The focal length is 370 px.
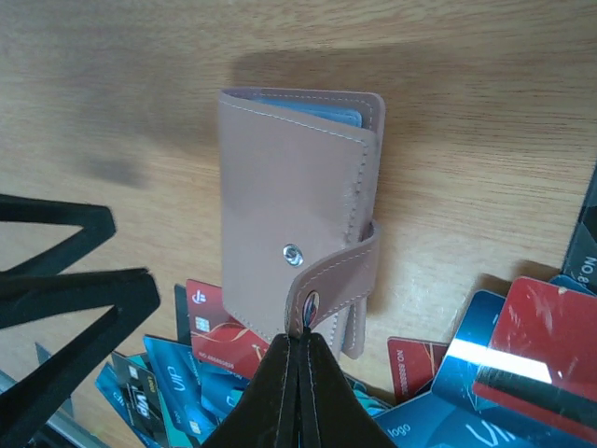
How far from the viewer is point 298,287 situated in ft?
0.31

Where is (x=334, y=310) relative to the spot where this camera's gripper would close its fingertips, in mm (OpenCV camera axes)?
(11, -7, 16)

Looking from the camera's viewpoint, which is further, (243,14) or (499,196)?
(243,14)

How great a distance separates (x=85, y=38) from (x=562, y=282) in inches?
9.61

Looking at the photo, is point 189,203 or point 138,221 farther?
point 138,221

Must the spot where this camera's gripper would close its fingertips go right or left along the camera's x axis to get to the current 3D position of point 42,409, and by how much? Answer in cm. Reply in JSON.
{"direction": "left", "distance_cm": 8.1}

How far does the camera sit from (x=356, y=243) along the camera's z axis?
11.8 centimetres

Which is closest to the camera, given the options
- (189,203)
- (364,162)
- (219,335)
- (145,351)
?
(364,162)

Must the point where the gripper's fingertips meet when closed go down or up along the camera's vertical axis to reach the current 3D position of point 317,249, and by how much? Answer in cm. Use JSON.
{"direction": "up", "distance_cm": 2.4}

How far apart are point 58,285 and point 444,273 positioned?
0.13 metres

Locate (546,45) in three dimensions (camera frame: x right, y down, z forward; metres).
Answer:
(0.071, -0.050, 0.103)

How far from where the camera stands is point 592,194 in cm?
10.9

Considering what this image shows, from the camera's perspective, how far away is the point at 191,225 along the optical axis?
0.20 meters

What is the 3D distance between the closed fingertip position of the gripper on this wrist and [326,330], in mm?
46

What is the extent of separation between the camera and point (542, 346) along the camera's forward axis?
0.412 ft

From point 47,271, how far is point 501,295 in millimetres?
209

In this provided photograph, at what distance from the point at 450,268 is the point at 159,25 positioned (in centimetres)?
16.5

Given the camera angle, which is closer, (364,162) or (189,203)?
(364,162)

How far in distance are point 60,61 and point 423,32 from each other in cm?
20.3

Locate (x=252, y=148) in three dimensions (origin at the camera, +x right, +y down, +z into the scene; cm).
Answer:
(-1.6, -2.7, 13.7)

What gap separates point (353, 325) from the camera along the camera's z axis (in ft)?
0.46

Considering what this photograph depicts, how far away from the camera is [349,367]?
0.590 feet

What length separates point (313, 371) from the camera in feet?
0.23

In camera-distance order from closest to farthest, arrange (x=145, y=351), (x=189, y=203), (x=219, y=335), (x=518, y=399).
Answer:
(x=518, y=399) < (x=189, y=203) < (x=219, y=335) < (x=145, y=351)

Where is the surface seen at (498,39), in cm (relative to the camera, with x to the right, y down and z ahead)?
(6.0, -5.4, 10.8)

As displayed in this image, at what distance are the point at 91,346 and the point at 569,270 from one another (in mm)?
161

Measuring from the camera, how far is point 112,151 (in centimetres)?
21.4
